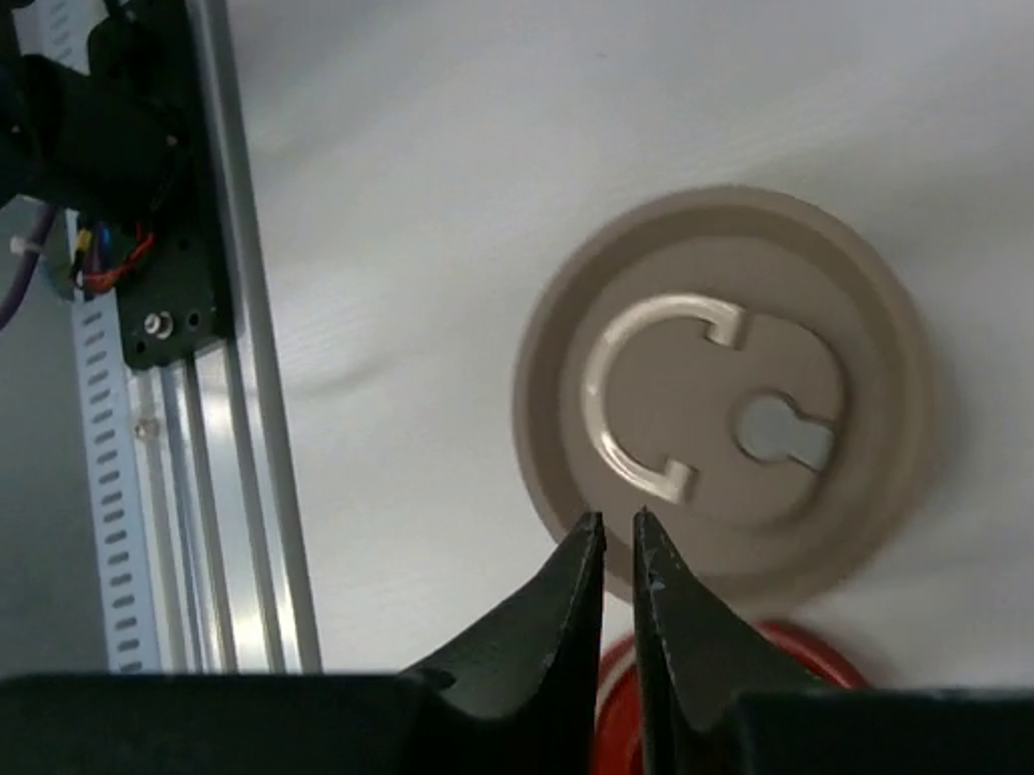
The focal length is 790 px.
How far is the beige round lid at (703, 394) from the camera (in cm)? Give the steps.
True size ≈ 11.3 cm
Edge pixels: (519, 369), (935, 427)
Size in the image = sqrt((935 - 519)^2 + (427 - 369)^2) = 420 px
Depth = focal length * true size / size in the image = 790 * 11.3 / 420 = 21.3 cm
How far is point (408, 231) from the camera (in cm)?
33.5
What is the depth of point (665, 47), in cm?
28.9
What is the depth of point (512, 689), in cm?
7.2
